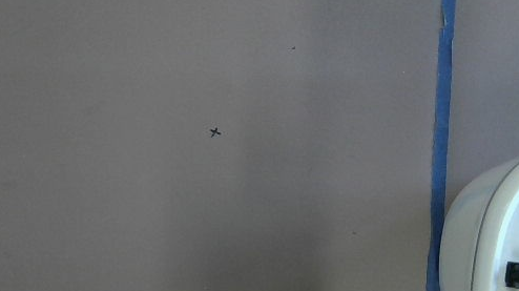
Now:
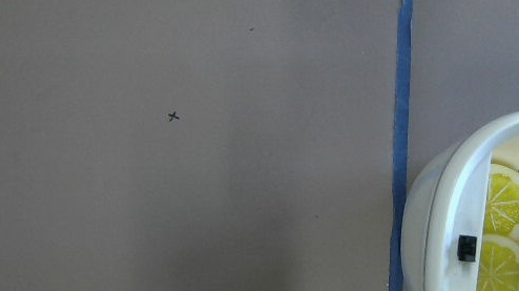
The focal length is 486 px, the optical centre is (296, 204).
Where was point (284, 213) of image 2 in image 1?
[322, 229]
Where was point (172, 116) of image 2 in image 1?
[214, 131]
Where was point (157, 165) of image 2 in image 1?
[198, 179]
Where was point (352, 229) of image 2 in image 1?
[389, 246]
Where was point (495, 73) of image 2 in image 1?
out of view
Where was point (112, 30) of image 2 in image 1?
[158, 47]
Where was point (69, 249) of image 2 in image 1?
[112, 259]
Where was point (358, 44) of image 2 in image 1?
[399, 63]
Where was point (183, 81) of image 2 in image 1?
[225, 97]
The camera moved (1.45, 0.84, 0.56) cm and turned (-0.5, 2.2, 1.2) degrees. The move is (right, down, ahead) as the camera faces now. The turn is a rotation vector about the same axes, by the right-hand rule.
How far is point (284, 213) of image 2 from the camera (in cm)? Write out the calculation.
Match in image 1: (322, 229)
Lens distortion: small
Corrected for the turn = (322, 229) rotated by (0.5, -2.2, -1.2) degrees = (304, 224)
Parallax in x = 304 - 284 = 20 px
Pixels from centre = 304 - 296 = 8 px
Depth = (focal length × move right - pixels from centre × move ahead) / parallax = (486 × 1.45 - 8 × 0.56) / 20 = (704.7 - 4.48) / 20 = 700.22 / 20 = 35.0 cm
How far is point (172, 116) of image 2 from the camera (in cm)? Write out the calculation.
Match in image 1: (214, 131)
Lens distortion: small
Corrected for the turn = (214, 131) rotated by (0.5, -2.2, -1.2) degrees = (193, 128)
Parallax in x = 193 - 172 = 21 px
Pixels from centre = 193 - 296 = -103 px
Depth = (focal length × move right - pixels from centre × move ahead) / parallax = (486 × 1.45 - (-103) × 0.56) / 21 = (704.7 - (-57.68)) / 21 = 762.38 / 21 = 36.3 cm
